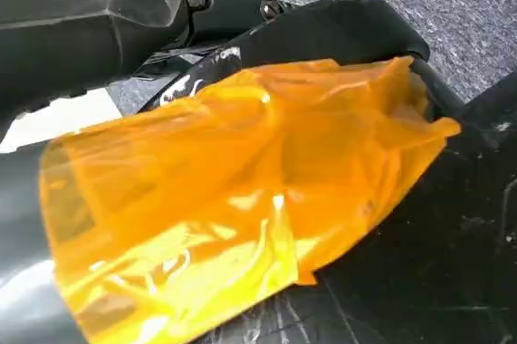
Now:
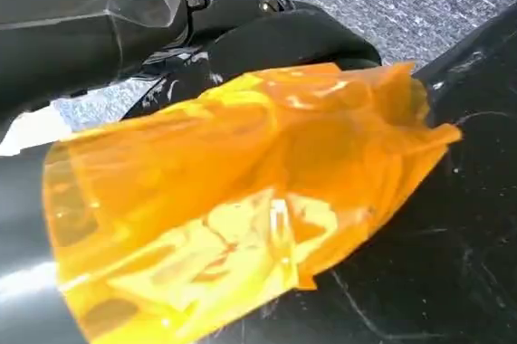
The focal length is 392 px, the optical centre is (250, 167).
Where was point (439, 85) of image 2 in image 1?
[505, 126]
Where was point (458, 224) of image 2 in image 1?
[504, 305]
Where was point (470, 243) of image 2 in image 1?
[514, 329]
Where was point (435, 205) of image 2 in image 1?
[483, 280]
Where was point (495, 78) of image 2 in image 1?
out of view
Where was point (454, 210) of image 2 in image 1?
[503, 287]
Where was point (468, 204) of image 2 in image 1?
out of view
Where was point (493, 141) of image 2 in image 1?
out of view
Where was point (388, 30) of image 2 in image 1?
out of view
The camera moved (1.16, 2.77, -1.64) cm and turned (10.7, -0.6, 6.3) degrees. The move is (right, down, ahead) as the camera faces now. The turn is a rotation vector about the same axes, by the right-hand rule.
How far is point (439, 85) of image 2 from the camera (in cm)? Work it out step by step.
In image 1: (505, 126)
Lens distortion: small
With the camera's turn undone = (505, 126) rotated by (-10.7, 0.6, -6.3) degrees = (507, 171)
Shift in y = 171 - 85 = 86 px
Pixels from centre = 171 - 167 = 4 px
Depth = (focal length · move down - pixels from centre · move ahead) / shift = (392 · 2.77 - 4 · (-1.64)) / 86 = (1085.84 - (-6.56)) / 86 = 1092.4 / 86 = 12.7 cm
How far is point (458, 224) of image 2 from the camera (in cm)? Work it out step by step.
In image 1: (504, 305)
Lens distortion: small
With the camera's turn undone = (504, 305) rotated by (-10.7, 0.6, -6.3) degrees = (550, 362)
Shift in y = 362 - 224 = 138 px
Pixels from centre = 362 - 167 = 195 px
Depth = (focal length · move down - pixels from centre · move ahead) / shift = (392 · 2.77 - 195 · (-1.64)) / 138 = (1085.84 - (-319.8)) / 138 = 1405.64 / 138 = 10.2 cm
